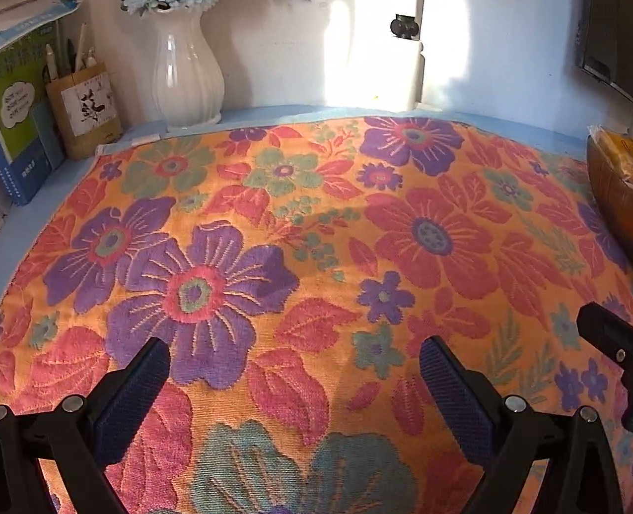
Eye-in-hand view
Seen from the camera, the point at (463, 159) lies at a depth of 27 cm.
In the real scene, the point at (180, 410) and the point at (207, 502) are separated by 4 cm, point to point.
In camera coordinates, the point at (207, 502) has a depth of 9 cm.
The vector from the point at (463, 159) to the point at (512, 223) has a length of 9 cm.
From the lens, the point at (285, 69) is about 36 cm away.
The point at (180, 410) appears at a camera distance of 12 cm.
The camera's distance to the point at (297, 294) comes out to 17 cm.
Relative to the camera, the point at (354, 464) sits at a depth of 11 cm.
